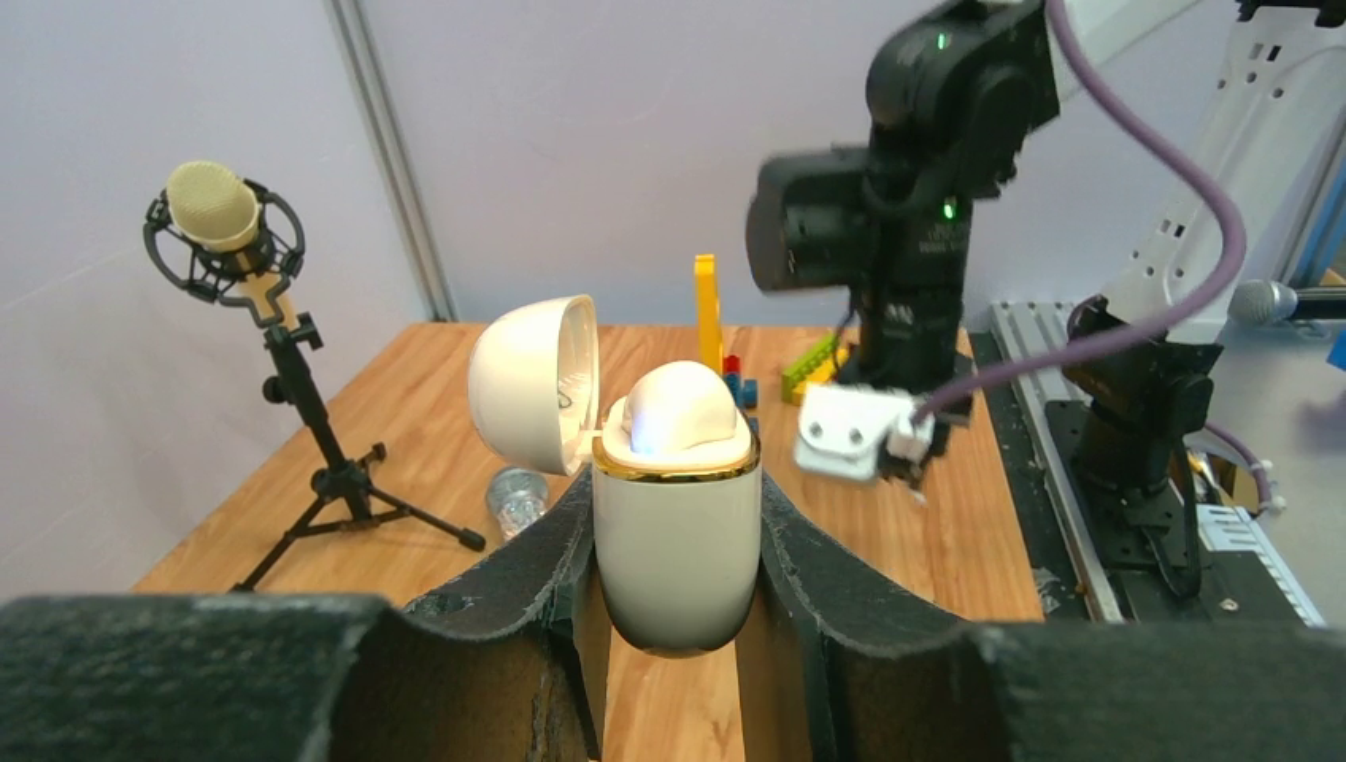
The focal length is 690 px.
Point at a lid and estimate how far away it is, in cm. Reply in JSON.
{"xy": [535, 353], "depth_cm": 8.3}
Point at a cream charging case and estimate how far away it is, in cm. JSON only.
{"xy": [675, 496], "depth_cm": 8.1}
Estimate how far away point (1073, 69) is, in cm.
32.2
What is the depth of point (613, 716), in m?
0.429
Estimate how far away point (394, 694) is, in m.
0.035
